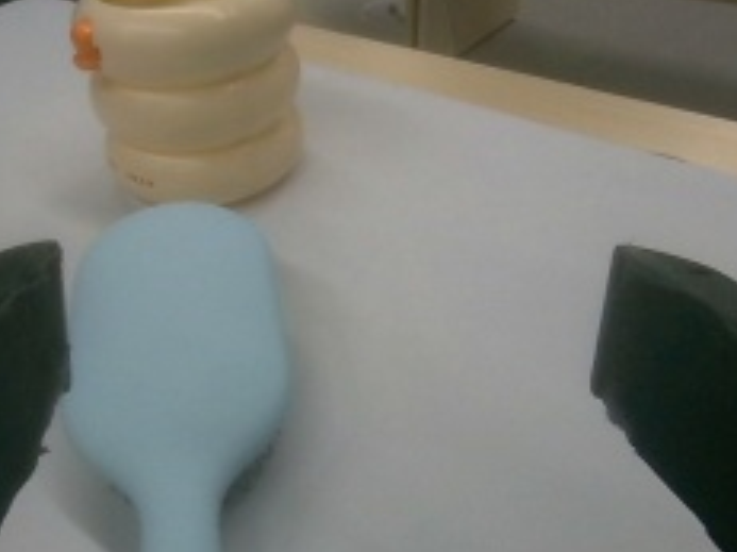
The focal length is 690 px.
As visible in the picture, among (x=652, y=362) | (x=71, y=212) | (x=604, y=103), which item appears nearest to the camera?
(x=652, y=362)

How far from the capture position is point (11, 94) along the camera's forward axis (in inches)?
17.02

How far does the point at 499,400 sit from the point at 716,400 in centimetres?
16.5

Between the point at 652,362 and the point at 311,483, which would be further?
the point at 311,483

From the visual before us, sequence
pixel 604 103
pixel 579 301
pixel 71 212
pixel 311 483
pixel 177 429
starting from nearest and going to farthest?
1. pixel 177 429
2. pixel 311 483
3. pixel 579 301
4. pixel 71 212
5. pixel 604 103

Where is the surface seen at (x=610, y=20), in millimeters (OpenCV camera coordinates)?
(756, -809, 2269)

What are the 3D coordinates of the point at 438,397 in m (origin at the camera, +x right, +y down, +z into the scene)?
(0.023, 0.041, 0.248)

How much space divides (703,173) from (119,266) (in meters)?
0.278

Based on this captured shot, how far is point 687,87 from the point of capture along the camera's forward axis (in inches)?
75.25

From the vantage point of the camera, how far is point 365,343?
267mm

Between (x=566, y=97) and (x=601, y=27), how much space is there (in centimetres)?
196.8

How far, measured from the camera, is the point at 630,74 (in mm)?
1978

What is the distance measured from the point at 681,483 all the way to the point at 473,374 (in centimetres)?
16.7

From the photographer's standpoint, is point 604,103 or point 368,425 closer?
point 368,425

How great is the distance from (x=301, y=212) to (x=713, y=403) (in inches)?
10.23

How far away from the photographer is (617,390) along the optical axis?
10.0cm

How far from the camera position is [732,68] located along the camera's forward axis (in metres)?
1.998

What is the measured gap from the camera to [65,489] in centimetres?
21.5

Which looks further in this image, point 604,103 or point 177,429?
point 604,103

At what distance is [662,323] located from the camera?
0.301 ft

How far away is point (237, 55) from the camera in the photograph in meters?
0.284

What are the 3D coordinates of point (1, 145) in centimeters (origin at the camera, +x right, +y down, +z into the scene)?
(-21.8, -7.7, 38.1)

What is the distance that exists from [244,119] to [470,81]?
0.764 ft
